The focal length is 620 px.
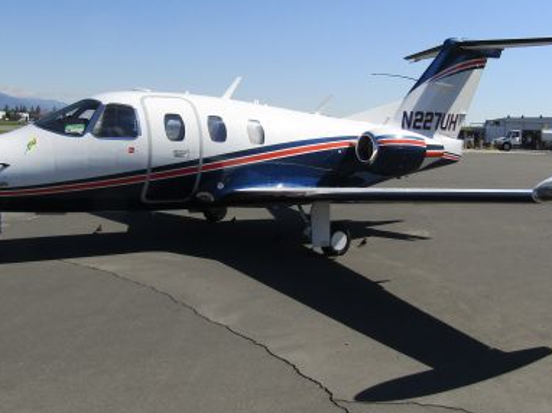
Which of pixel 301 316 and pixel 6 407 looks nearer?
pixel 6 407

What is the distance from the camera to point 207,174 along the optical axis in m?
10.2

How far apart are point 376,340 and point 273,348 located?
1049 millimetres

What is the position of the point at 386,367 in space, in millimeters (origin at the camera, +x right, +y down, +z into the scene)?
(944, 1375, 5306)

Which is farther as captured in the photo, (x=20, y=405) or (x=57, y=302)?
(x=57, y=302)

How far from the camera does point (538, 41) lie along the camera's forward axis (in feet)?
39.6

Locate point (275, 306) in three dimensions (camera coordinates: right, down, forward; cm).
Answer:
(-1, 113, 698)

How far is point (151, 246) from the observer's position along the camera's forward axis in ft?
33.5

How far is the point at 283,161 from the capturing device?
36.7 ft

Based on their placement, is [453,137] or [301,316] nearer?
[301,316]

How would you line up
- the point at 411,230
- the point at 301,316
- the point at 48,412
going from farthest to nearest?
1. the point at 411,230
2. the point at 301,316
3. the point at 48,412

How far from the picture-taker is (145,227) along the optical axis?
1203 centimetres

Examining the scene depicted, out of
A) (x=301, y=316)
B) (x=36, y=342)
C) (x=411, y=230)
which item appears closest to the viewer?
(x=36, y=342)

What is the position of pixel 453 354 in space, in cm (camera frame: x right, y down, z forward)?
(162, 135, 569)

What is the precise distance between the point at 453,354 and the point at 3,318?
4409mm

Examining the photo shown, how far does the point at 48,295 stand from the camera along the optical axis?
7.11 m

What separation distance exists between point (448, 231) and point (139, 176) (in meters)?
6.65

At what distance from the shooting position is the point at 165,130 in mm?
9669

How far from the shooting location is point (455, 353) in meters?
5.73

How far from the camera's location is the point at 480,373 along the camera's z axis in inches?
207

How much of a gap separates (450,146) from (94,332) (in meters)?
10.4

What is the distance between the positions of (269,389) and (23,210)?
18.0ft

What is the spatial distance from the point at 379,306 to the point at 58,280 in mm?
3990
